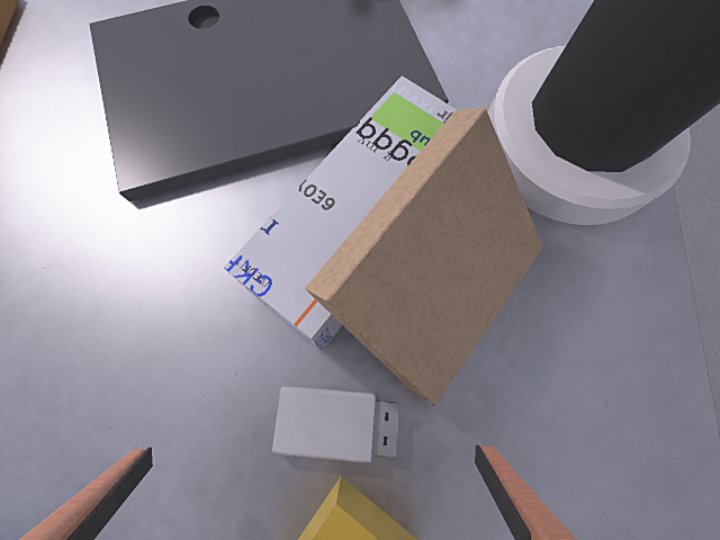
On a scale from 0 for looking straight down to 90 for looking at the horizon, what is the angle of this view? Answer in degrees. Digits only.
17
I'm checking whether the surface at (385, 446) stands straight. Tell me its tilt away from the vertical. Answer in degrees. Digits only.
90
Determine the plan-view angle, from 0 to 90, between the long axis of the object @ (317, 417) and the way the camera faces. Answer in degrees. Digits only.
87
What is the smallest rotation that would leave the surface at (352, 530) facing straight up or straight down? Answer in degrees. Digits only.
0
